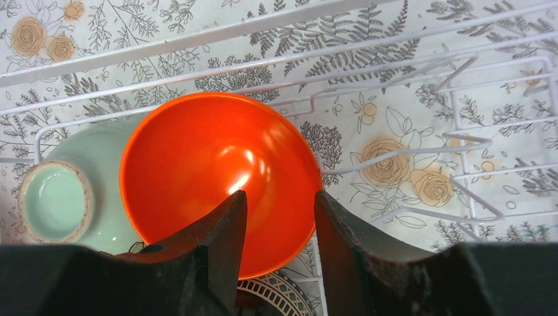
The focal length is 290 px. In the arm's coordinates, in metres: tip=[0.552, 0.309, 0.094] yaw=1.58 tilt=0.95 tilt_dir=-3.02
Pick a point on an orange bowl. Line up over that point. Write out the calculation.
Orange bowl: at (214, 146)
Where the gripper would land: (286, 194)
Offset right in the picture ≈ -0.045 m
Offset up in the picture ≈ 0.029 m
Picture right, in the arm's axes = (cos(yaw), sin(yaw)) = (cos(1.58), sin(1.58)) = (-0.009, 1.000)
Picture up, in the arm's axes = (-sin(yaw), cos(yaw)) = (-1.000, -0.009)
Move = offset right × picture right + offset up × picture up = -0.045 × (-0.009, 1.000) + 0.029 × (-1.000, -0.009) = (-0.029, -0.045) m
New position = tip + move = (0.552, 0.309) + (-0.029, -0.045) = (0.523, 0.264) m
Length of the move = √((-0.029)² + (-0.045)²) = 0.054 m
Lined up already (within 0.02 m)? 0.054 ≥ 0.02, so no
